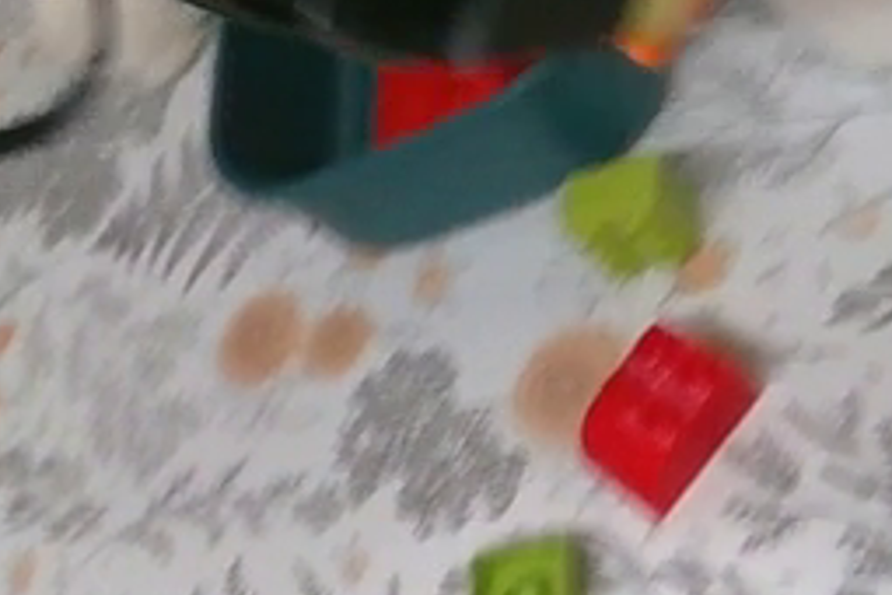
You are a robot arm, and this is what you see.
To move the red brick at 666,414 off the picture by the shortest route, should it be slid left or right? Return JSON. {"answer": "right"}
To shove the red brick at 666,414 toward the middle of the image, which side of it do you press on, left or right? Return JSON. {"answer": "right"}
